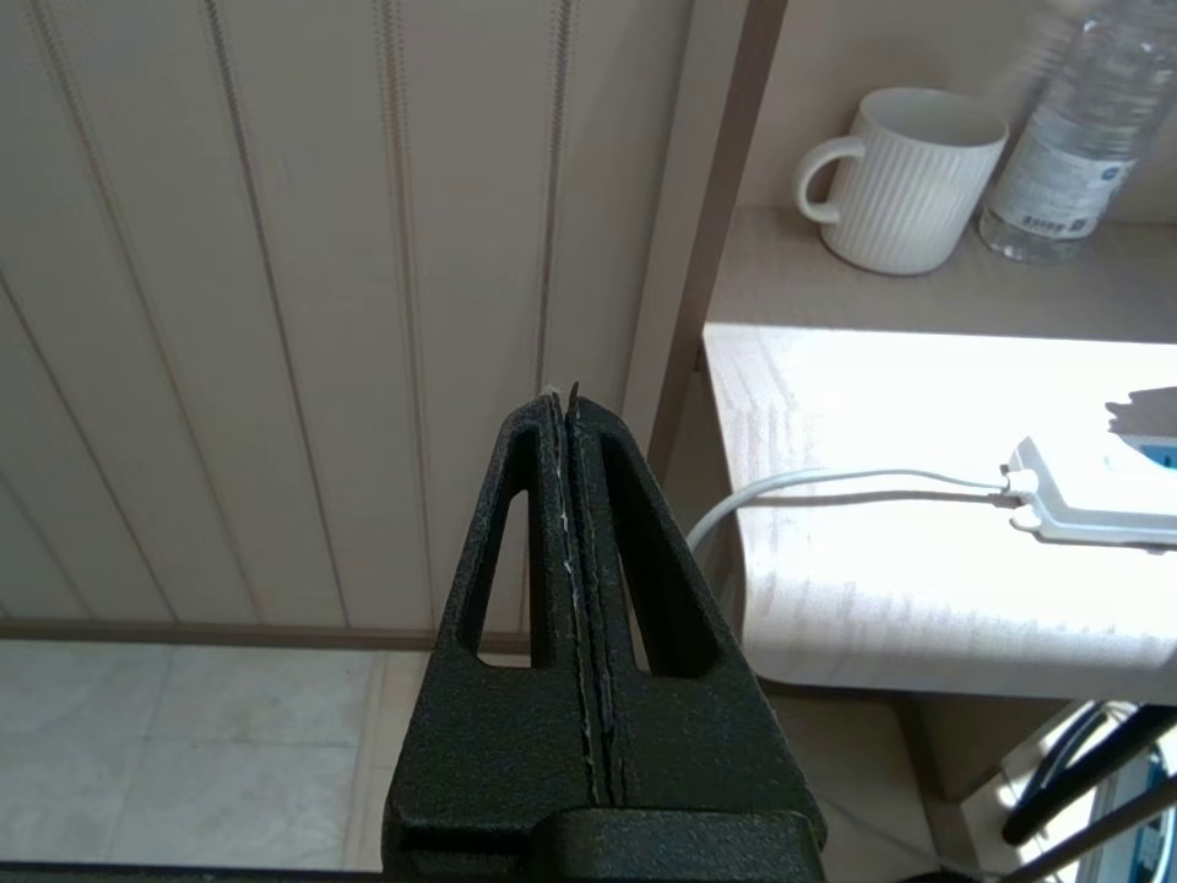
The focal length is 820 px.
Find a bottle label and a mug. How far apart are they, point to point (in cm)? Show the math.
Bottle label: pixel (1055, 191), depth ~ 57.6 cm
Mug: pixel (896, 136), depth ~ 53.7 cm
Gap in the image plane ~ 13.2 cm
Depth gap = 57.6 - 53.7 = 3.9 cm
Distance = sqrt(gap in the image plane**2 + depth gap**2) = sqrt(13.2**2 + 3.9**2) = 13.8 cm
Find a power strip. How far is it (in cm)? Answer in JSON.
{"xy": [1108, 488], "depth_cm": 42.2}
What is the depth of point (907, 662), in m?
0.42
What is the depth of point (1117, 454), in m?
0.43
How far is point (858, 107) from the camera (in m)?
0.56
